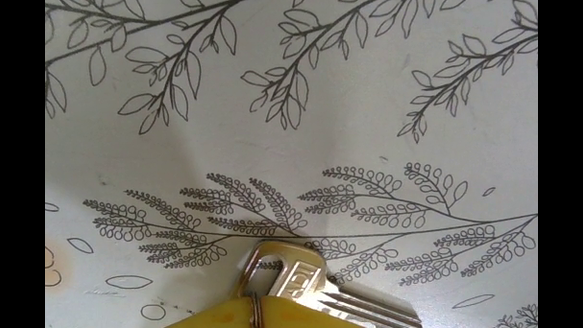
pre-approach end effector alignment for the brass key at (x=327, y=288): Right 1.8 cm and up 0.5 cm.
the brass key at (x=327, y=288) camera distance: 9.5 cm.
